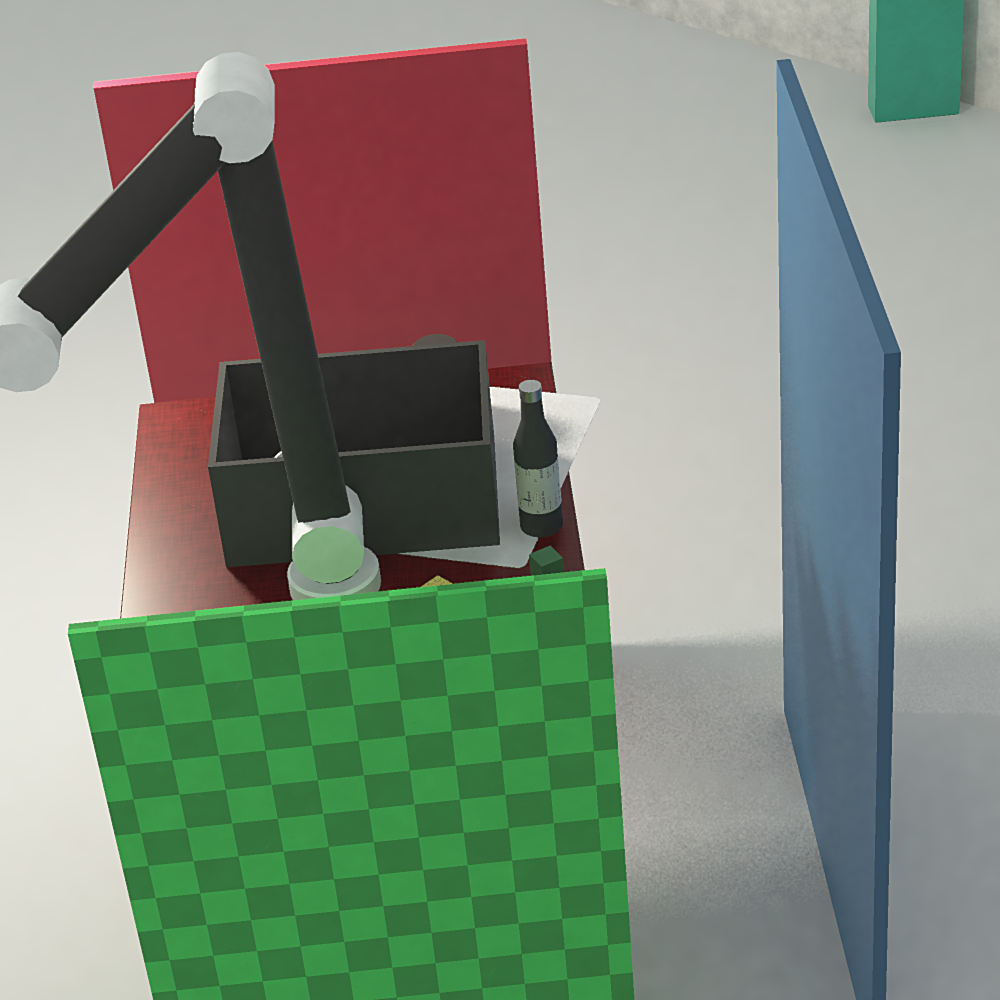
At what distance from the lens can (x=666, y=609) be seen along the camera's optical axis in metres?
4.44

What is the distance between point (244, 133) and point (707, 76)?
11.314 ft

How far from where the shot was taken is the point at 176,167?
285.3 centimetres

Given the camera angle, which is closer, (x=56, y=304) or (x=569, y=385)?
(x=56, y=304)

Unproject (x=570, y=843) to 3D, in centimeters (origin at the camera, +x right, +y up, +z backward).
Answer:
(9.2, -44.9, -319.9)

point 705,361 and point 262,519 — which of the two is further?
point 705,361

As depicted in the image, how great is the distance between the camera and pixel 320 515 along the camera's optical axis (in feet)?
10.52

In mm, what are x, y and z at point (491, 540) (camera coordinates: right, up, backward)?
(-12, -56, -3364)

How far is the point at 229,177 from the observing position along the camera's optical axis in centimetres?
291.4

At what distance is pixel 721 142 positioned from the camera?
5860 mm

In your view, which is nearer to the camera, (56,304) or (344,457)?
(56,304)

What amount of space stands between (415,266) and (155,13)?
3.10m

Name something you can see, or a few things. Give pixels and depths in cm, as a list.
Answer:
- block (545, 562): 327.6 cm

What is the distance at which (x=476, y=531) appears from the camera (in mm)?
3354

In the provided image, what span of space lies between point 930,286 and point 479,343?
2044 mm

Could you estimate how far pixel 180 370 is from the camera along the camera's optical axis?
3957 millimetres

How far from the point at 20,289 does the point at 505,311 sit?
121.0 centimetres

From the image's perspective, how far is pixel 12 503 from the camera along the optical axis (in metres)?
4.87
